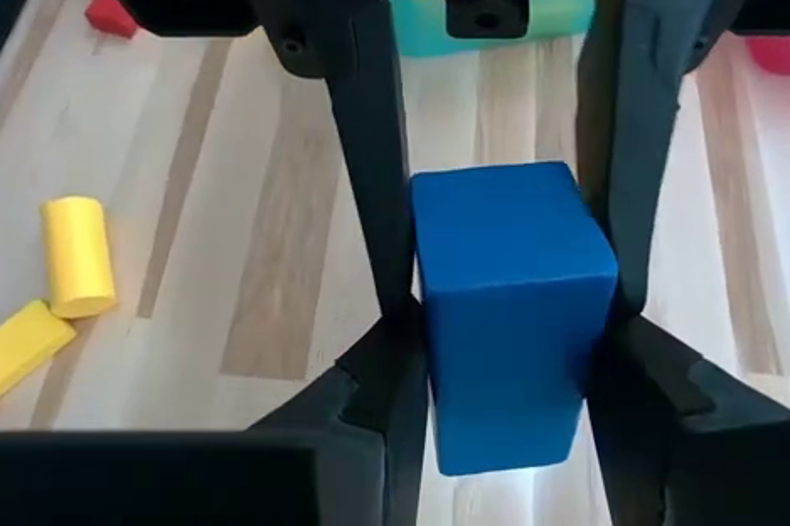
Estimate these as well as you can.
### In a photo editor, should I drag the red block located at 110,19 right or left to bring it horizontally closer to the blue block located at 517,260?
Right.

### From the camera's spot, on which side of the red block located at 110,19 should I tell someone to look for the blue block located at 517,260, left or right?
Right.

### Cutting away the image from the bottom up, is the blue block located at 517,260 gone before the red block located at 110,19?
Yes.

### Stretching a string straight from the camera to each, which of the blue block located at 517,260 or the red block located at 110,19 needs less string?
The blue block.

